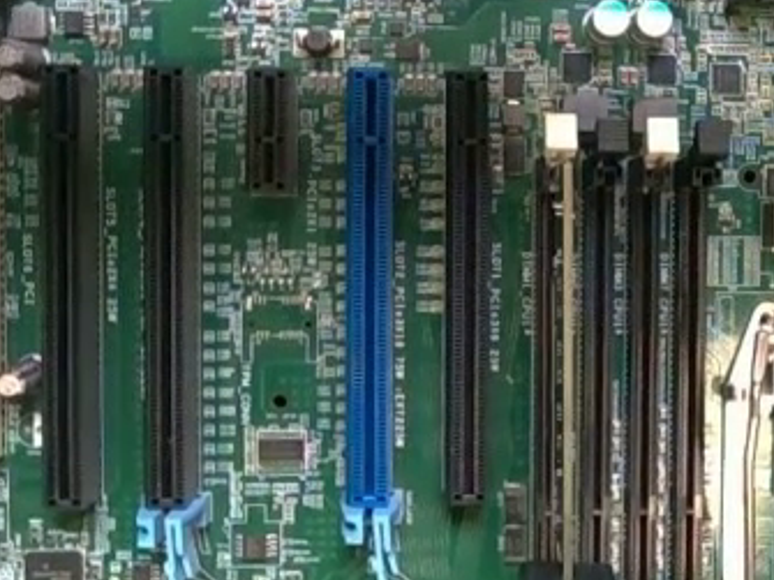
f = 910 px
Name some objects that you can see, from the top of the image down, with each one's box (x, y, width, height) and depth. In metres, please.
- black expansion slot: [39, 65, 65, 446], 0.188 m
- black expansion slot: [143, 67, 58, 441], 0.188 m
- black expansion slot: [245, 67, 55, 129], 0.189 m
- black expansion slot: [444, 69, 48, 439], 0.194 m
- black memory slot: [531, 159, 30, 403], 0.199 m
- black memory slot: [580, 159, 39, 405], 0.200 m

